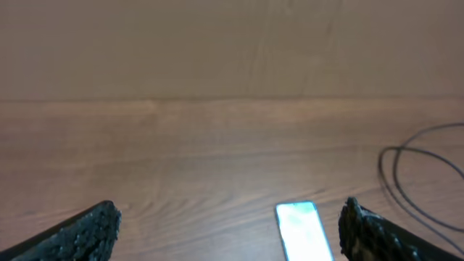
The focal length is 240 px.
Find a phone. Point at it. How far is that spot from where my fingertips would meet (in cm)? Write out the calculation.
Where the fingertips would meet: at (230, 214), depth ≈ 9.5 cm
Phone: at (305, 242), depth ≈ 39.6 cm
Forward = object depth - fingertip depth = 39.6 - 9.5 = 30.1 cm
Right of the fingertips ≈ 12.4 cm
Down from the fingertips ≈ 15.5 cm
Distance = √(forward² + right² + down²) = √(30.1² + 12.4² + 15.5²) = 36.1 cm
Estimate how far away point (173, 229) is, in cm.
39.6
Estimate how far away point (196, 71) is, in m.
0.523
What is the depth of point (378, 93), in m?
0.649
